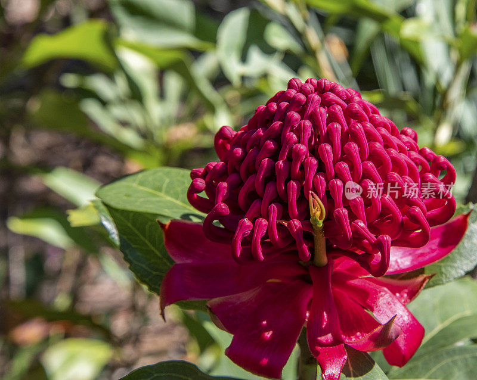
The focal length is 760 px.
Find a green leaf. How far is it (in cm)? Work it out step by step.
Location: (151, 193)
Opposite edges: (96, 192), (186, 195)
Span in the image = sqrt((186 - 96)**2 + (195 - 192)**2) = 90 px
Physical span ~ 3.7 cm
Depth = focal length * physical span / span in the image = 760 * 3.7 / 90 = 31.2 cm
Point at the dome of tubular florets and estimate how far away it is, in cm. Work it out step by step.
Location: (327, 168)
Opposite edges: (191, 177), (454, 178)
Span in the image = sqrt((454 - 191)**2 + (178 - 177)**2) = 263 px
Physical span ~ 9.0 cm
Depth = focal length * physical span / span in the image = 760 * 9.0 / 263 = 26.0 cm
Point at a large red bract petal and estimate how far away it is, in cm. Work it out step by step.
Location: (220, 279)
Opposite edges: (160, 287), (302, 267)
Span in the image = sqrt((302 - 160)**2 + (287 - 267)**2) = 143 px
Physical span ~ 5.1 cm
Depth = focal length * physical span / span in the image = 760 * 5.1 / 143 = 27.1 cm
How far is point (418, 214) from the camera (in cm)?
25.1
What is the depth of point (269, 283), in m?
0.275
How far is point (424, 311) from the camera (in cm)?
34.0
